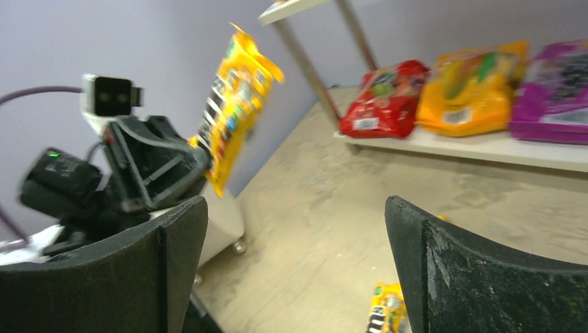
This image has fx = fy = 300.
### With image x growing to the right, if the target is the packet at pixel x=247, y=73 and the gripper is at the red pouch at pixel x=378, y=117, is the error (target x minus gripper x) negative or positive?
negative

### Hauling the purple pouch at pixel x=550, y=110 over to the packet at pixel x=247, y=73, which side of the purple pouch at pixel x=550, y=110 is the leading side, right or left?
left

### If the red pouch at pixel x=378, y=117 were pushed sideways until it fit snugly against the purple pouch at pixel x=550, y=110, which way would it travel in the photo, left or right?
right

